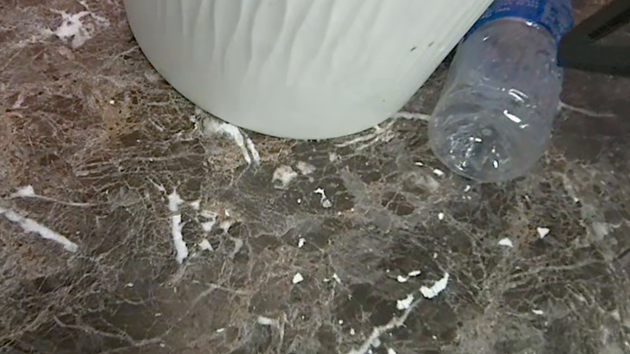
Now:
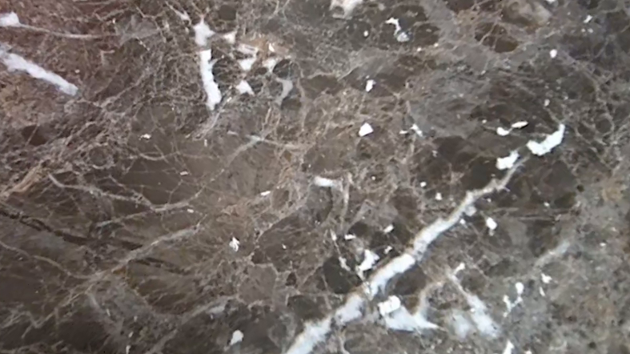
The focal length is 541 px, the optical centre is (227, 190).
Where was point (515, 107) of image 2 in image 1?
[411, 259]
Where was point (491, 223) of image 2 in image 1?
[391, 352]
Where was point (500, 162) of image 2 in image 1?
[399, 304]
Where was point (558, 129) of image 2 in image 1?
[443, 276]
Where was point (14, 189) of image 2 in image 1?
[26, 328]
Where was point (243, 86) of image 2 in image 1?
[205, 243]
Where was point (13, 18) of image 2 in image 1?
[29, 190]
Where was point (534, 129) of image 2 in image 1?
[425, 276]
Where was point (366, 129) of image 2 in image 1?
[298, 278]
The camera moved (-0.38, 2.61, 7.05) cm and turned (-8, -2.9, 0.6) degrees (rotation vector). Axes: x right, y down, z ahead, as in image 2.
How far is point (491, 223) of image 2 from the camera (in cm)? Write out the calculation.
Same point in image 1: (391, 352)
Lens distortion: small, but non-square pixels can throw off triangulation
Depth ≈ 21.3 cm
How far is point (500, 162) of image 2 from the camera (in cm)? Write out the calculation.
Same point in image 1: (399, 304)
Lens distortion: small, but non-square pixels can throw off triangulation
Depth ≈ 22.3 cm
